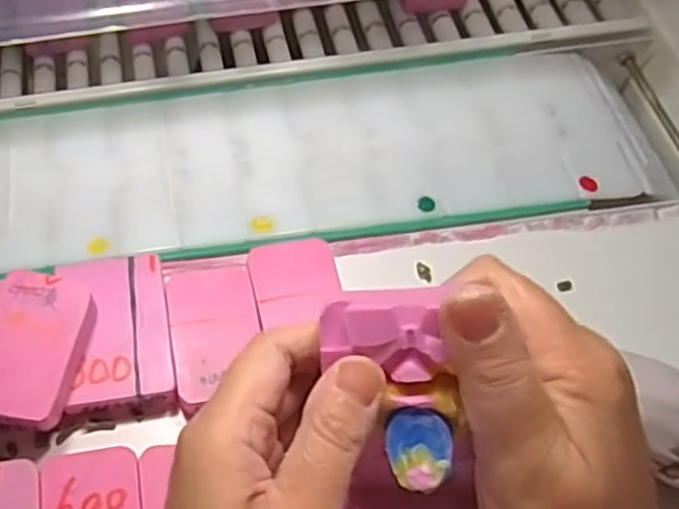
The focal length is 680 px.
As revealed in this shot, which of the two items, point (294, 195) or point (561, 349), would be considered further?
point (294, 195)

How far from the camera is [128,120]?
41.4cm

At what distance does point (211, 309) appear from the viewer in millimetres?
352

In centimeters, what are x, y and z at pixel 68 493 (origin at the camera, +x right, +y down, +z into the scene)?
(-12.4, 11.0, 29.7)

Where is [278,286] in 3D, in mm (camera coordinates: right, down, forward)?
(-34, 17, 365)

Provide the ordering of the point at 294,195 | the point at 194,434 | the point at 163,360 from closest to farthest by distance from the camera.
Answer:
the point at 194,434 < the point at 163,360 < the point at 294,195

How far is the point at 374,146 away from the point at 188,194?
11.6 cm

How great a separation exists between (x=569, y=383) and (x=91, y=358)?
0.711ft

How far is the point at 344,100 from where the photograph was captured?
0.439 metres

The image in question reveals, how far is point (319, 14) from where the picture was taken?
49.3 cm

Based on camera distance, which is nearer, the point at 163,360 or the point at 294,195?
the point at 163,360

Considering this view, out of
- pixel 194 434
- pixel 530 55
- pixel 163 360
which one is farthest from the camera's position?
pixel 530 55

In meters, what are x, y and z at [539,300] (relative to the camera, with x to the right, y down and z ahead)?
(0.060, 0.014, 0.236)

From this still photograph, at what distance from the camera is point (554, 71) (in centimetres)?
48.2

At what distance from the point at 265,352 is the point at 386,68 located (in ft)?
0.914

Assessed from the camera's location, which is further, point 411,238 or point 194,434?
point 411,238

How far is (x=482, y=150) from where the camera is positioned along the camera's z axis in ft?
1.422

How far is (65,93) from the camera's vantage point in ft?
1.412

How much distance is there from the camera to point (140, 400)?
32.8 cm

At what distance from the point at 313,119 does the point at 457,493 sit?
25.2 cm

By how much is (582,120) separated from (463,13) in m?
0.117

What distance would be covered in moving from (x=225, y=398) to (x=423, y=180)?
234 millimetres

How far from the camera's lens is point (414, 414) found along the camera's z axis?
8.87 inches
